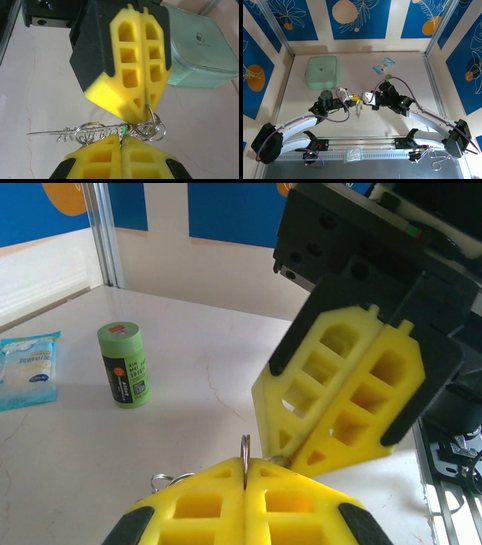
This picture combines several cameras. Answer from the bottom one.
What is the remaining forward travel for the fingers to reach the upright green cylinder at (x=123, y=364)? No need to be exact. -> 25 cm forward.
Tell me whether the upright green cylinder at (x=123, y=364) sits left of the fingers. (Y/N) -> Y.
